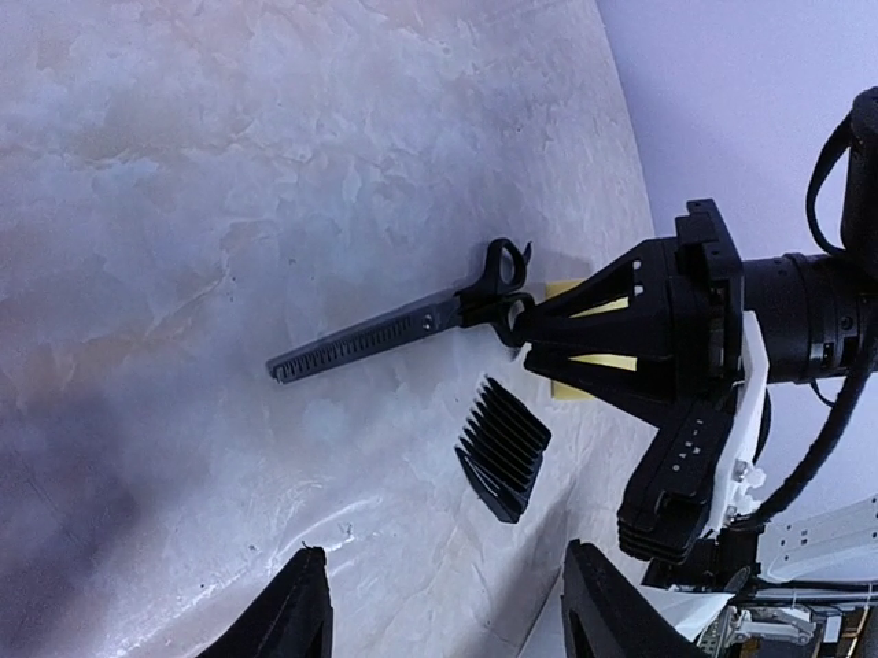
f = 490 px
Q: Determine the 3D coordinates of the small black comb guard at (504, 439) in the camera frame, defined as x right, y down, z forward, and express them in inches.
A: (1.1, 1.9, 8.5)
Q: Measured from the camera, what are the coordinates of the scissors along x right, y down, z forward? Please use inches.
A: (0.9, -0.5, 8.4)
